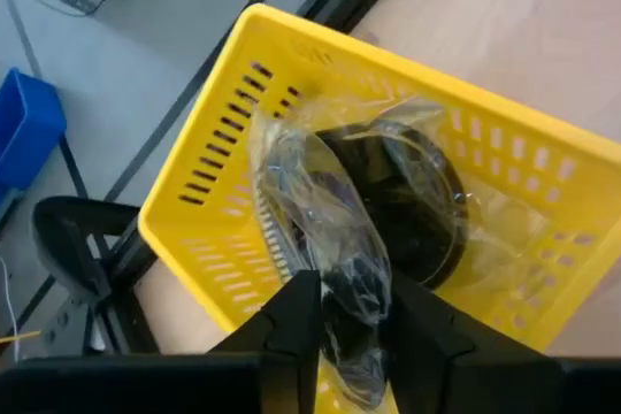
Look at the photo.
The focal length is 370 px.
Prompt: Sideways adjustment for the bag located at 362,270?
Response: right 0.003 meters

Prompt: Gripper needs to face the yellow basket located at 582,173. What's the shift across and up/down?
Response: right 0.062 meters, up 0.031 meters

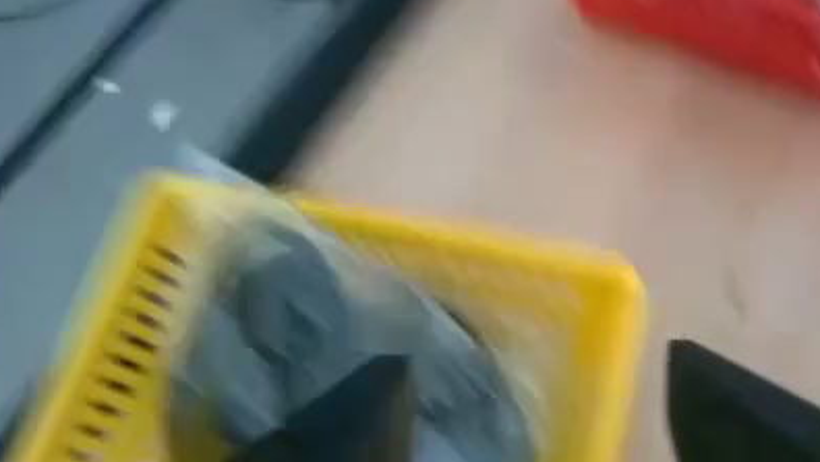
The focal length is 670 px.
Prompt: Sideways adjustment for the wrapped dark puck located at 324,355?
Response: left 0.052 meters

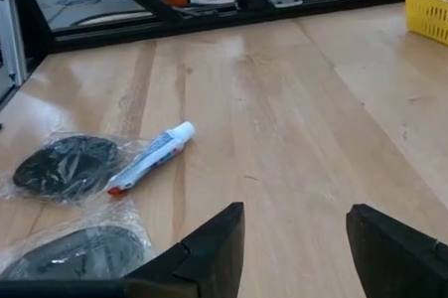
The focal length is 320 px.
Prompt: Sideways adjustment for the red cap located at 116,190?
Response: left 0.130 meters

